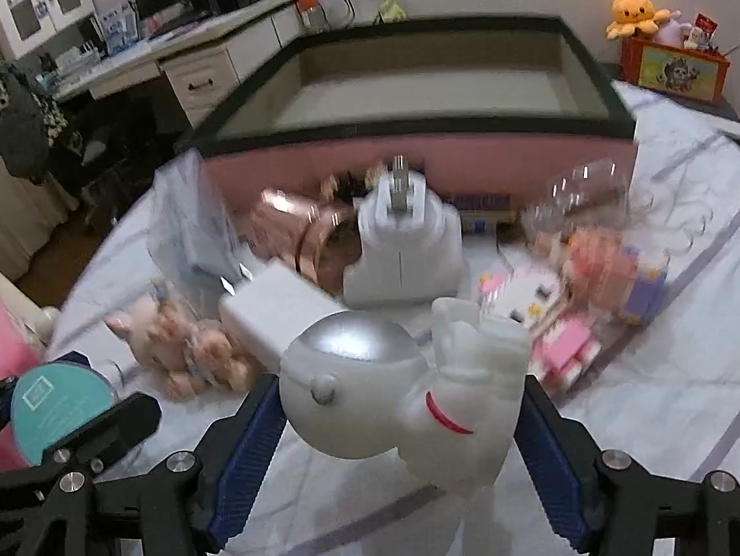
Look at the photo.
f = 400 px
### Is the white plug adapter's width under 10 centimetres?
Yes

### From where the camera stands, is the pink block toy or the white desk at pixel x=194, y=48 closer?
The pink block toy

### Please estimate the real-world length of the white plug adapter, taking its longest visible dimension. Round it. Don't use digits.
Seven centimetres

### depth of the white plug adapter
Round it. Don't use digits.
Seventeen centimetres

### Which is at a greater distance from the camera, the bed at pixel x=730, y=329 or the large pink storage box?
The large pink storage box

